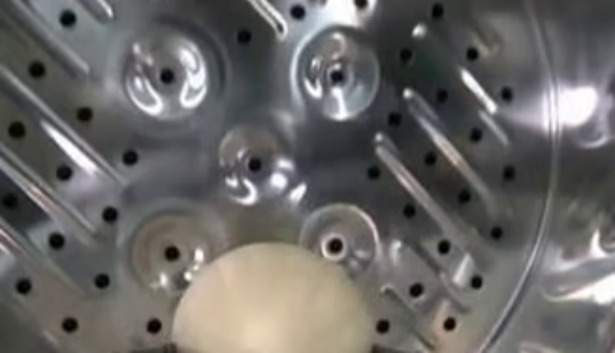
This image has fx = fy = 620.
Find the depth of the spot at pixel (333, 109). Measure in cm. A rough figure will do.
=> 26
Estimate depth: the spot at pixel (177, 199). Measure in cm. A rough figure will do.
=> 25
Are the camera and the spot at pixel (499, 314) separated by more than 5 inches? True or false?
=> true
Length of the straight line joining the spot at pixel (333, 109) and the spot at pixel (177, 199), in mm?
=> 76
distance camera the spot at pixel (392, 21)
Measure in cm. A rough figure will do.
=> 27
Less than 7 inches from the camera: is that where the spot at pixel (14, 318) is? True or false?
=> false
